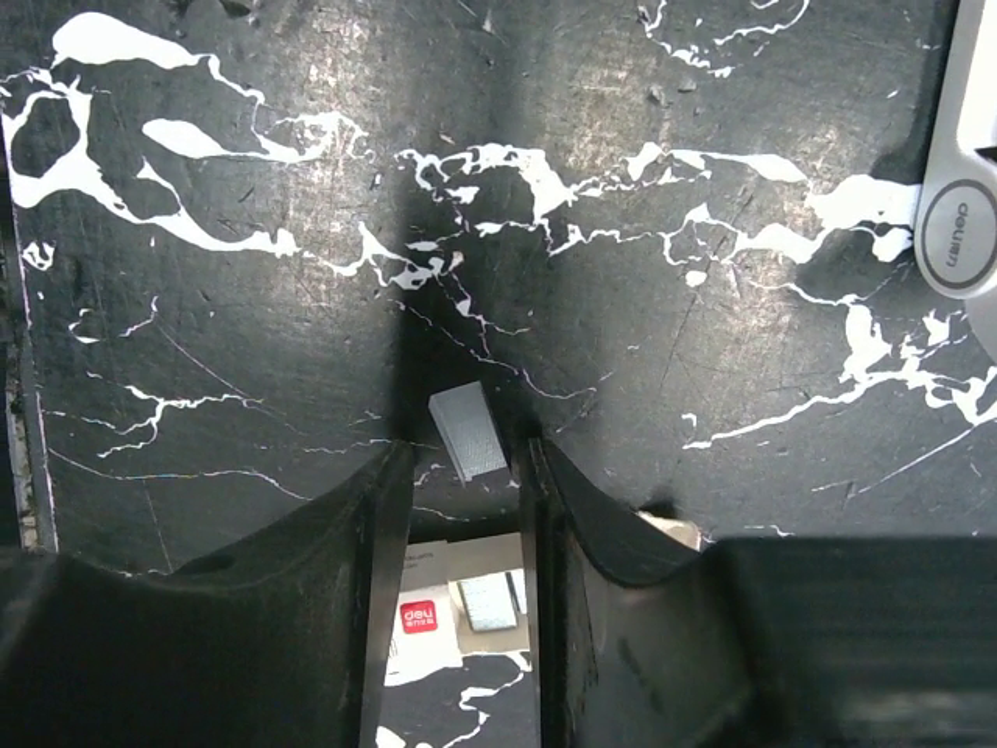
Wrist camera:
camera to the small grey block located at 461,413 distance pls
Answer in cm. No need to be exact. Leave out the unit.
15
